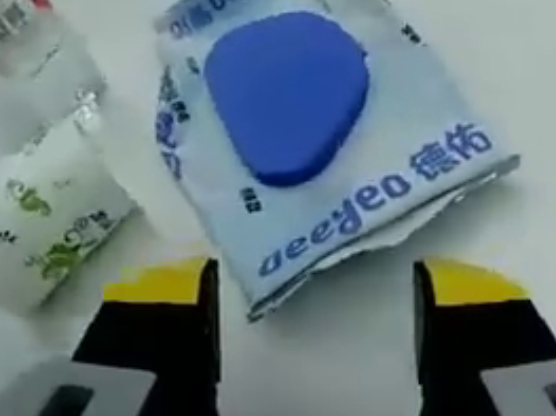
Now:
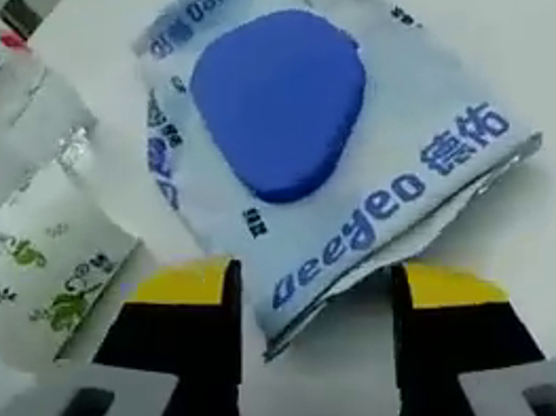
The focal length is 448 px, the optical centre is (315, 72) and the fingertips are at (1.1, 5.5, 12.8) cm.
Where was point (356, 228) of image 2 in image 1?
[345, 215]
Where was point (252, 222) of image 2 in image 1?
[248, 200]
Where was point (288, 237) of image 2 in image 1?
[280, 217]
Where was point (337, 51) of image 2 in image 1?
[345, 56]
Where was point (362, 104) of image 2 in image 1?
[364, 106]
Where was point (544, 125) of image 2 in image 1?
[523, 148]
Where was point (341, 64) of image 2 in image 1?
[348, 68]
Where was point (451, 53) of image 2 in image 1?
[450, 73]
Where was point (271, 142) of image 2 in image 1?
[275, 130]
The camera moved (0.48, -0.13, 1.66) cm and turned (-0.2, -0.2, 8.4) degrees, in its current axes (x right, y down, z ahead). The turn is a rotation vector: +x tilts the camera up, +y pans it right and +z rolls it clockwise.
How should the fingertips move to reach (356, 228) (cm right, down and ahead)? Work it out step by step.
In image 1: (345, 215)
Lens distortion: small
With the camera's turn undone = (345, 215) rotated by (0.2, 0.2, -8.4) degrees = (367, 207)
Parallax in y = 207 - 228 = -21 px
Pixels from centre = 207 - 72 = 135 px
Depth = (focal length * move down - pixels from centre * move ahead) / parallax = (448 * (-0.13) - 135 * 1.66) / (-21) = (-58.24 - 224.1) / (-21) = -282.34 / (-21) = 13.4 cm
Right of the camera: about 1.3 cm
Down from the camera: about 4.9 cm
Offset = (right, down, depth) - fingertips = (1.3, 4.9, 13.4) - (1.1, 5.5, 12.8) = (0.2, -0.6, 0.6) cm
Between the fingers? maybe
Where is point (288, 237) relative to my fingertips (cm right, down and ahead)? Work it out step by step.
In image 1: (280, 217)
Lens distortion: too large to triangulate
Estimated depth: about 14.6 cm
Right of the camera: about -0.9 cm
Down from the camera: about 5.7 cm
Offset = (right, down, depth) - fingertips = (-0.9, 5.7, 14.6) - (1.1, 5.5, 12.8) = (-2.0, 0.2, 1.8) cm
Between the fingers? no
